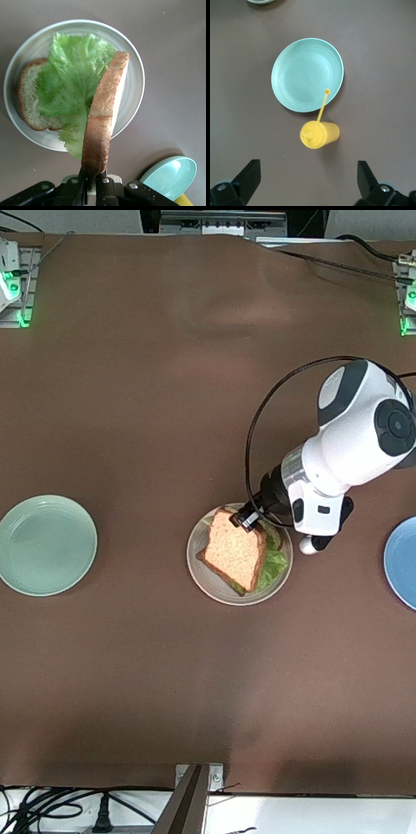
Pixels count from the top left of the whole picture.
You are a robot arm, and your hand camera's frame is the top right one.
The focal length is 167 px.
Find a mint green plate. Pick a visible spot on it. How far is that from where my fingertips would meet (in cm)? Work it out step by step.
Where the fingertips would meet: pixel (310, 164), depth ≈ 16.4 cm
Mint green plate: pixel (307, 74), depth ≈ 44.9 cm
Forward = object depth - fingertip depth = 44.9 - 16.4 = 28.5 cm
Right of the fingertips ≈ -2.7 cm
Down from the fingertips ≈ -13.9 cm
Distance = sqrt(forward^2 + right^2 + down^2) = sqrt(28.5^2 + (-2.7)^2 + (-13.9)^2) = 31.8 cm
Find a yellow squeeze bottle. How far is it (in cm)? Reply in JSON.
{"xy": [319, 134], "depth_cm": 27.1}
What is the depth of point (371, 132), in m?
0.388
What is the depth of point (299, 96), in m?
0.443
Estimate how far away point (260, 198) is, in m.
0.439
